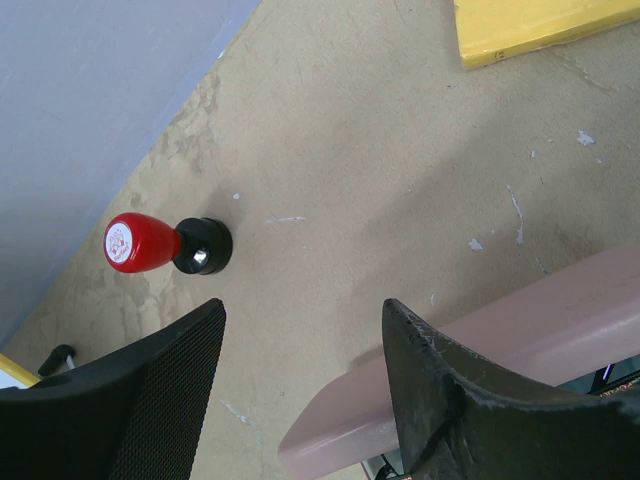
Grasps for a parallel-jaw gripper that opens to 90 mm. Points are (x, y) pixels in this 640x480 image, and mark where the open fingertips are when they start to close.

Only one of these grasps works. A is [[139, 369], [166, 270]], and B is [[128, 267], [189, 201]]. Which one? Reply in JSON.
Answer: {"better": "B", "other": "finger_hits_object"}

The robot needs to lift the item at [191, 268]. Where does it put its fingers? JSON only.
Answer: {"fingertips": [[160, 289], [167, 200]]}

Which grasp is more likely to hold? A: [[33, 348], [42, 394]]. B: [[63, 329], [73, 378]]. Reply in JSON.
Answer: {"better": "B", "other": "misses"}

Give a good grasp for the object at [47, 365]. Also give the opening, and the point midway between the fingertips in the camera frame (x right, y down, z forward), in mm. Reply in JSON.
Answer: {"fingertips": [[57, 337], [63, 377]], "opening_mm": 38, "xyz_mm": [-248, 107, 360]}

